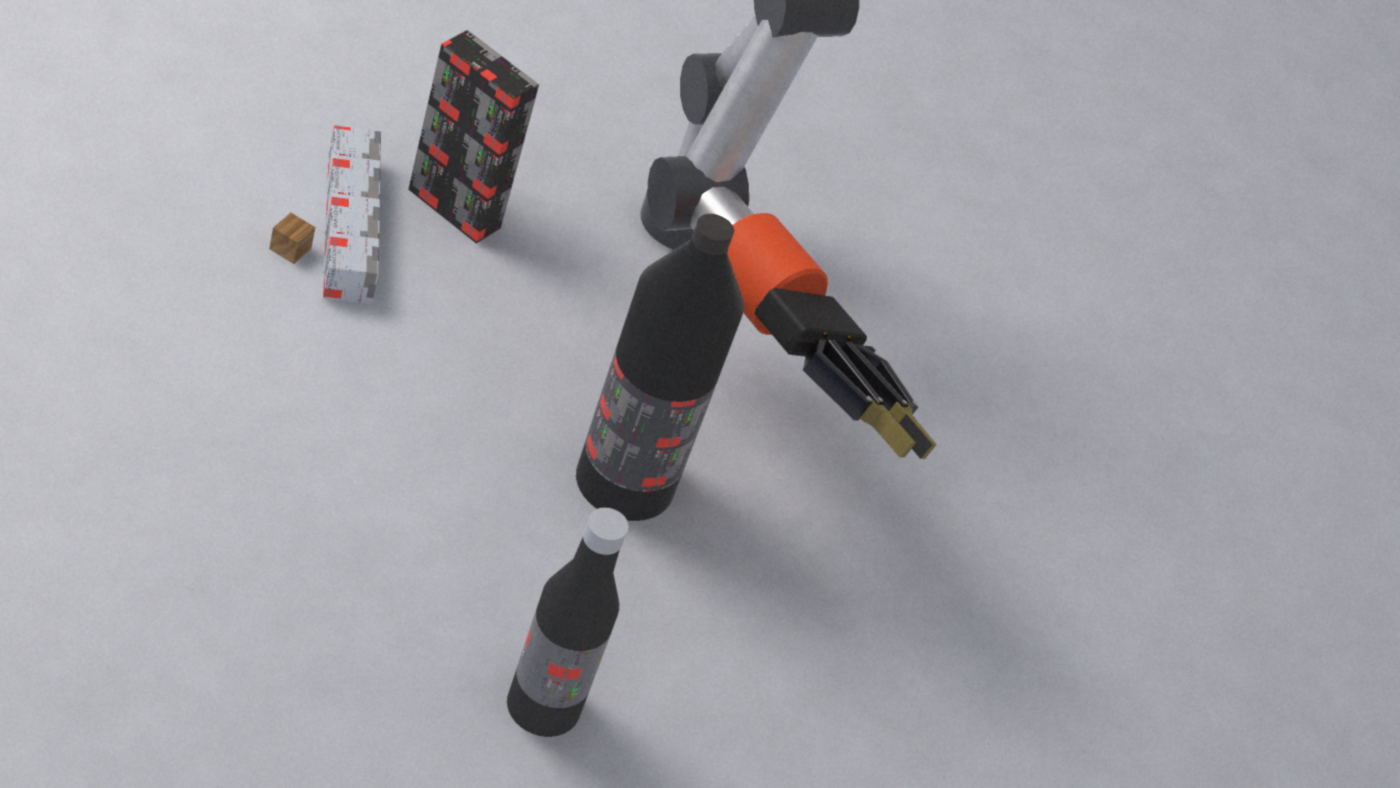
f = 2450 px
- Depth reading at the bottle at (569, 632) (m)?
= 1.83
- What's the camera depth reading for the box at (352, 215) (m)?
= 2.20
- Please tell me the depth of the point at (478, 137) as seen from the camera. In m, please.
= 2.20
- How far into the scene is the point at (419, 145), counting from the camera (m)?
= 2.26
- How far is it from the bottle at (569, 632) over to the box at (352, 215) (m)?
= 0.55
- How far off is the point at (273, 608) from whoever took this picture (m)?
= 1.94
- what's the real distance the point at (273, 608) to the point at (452, 438)
In m, please.
= 0.25
- Depth estimate for the point at (364, 137), please. In m, please.
= 2.27
